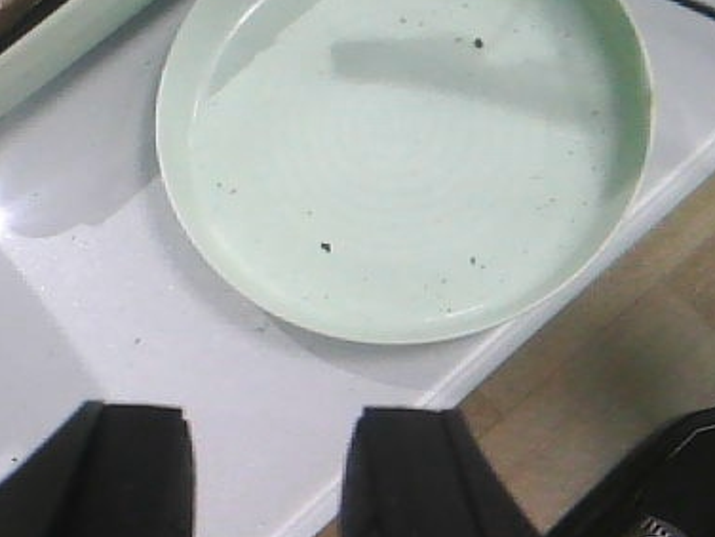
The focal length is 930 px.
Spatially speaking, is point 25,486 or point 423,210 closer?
point 25,486

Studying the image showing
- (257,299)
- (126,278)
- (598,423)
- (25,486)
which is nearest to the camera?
(25,486)

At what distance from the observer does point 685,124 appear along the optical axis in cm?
36.7

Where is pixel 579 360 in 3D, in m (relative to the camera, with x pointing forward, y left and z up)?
(1.081, -0.246, -0.103)

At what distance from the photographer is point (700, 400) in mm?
1062

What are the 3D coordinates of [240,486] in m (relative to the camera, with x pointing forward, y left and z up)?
(0.343, 0.043, -0.080)

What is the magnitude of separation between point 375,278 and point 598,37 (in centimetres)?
12.7

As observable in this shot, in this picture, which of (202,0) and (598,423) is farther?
(598,423)

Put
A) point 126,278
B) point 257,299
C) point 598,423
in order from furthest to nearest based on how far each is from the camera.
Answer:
point 598,423 → point 126,278 → point 257,299

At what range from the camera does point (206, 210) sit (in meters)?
0.366

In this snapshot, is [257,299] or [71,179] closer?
[257,299]

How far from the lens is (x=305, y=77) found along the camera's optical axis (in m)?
0.379

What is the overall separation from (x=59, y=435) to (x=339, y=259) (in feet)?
0.847

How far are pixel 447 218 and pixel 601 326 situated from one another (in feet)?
2.539

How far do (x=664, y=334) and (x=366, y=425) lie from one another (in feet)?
3.384

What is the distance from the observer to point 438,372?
0.349m

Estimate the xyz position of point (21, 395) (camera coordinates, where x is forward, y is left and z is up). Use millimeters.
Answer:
(355, 130, -49)

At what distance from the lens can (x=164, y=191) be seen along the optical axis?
0.374 m

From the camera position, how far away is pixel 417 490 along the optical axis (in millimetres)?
98

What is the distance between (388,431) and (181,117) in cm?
28.2

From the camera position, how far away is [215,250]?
0.355 m

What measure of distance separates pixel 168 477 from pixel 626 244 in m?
0.287

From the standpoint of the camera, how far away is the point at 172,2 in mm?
396
